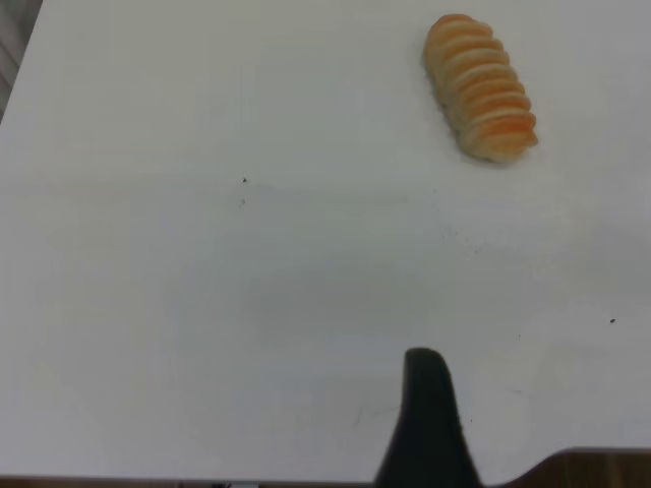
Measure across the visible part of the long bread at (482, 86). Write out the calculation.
Real span ≈ 6.3 cm
Opposite edges: (441, 106), (514, 71)
Apparent span = sqrt((514 - 441)^2 + (106 - 71)^2) = 81 px
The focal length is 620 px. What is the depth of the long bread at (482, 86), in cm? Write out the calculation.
Distance from the camera = focal length * real span / apparent span = 620 * 6.3 / 81 = 48.2 cm
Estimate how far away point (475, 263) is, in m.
0.468
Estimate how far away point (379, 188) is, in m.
0.497
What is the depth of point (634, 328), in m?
0.446
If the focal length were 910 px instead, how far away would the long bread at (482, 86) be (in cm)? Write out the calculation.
Distance from the camera = focal length * real span / apparent span = 910 * 6.3 / 81 = 70.8 cm
